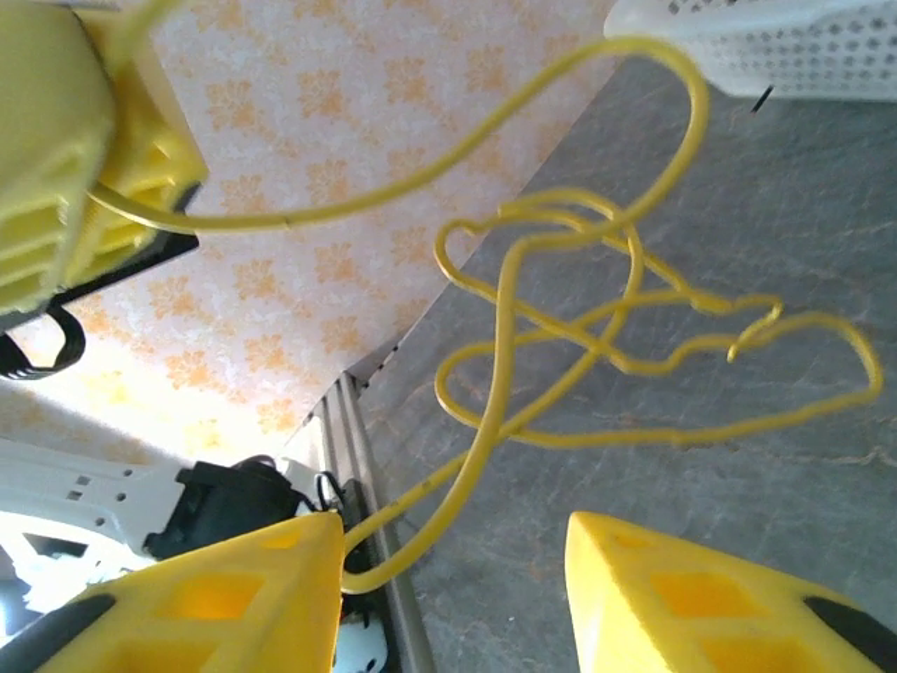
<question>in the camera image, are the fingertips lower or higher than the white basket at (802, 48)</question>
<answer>Lower.</answer>
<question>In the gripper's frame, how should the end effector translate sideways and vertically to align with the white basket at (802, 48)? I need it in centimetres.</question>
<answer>Right 18.2 cm, up 8.2 cm.</answer>
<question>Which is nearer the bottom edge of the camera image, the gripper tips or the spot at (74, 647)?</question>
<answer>The spot at (74, 647).</answer>
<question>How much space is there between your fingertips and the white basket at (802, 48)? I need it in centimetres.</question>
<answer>32.2 cm.</answer>
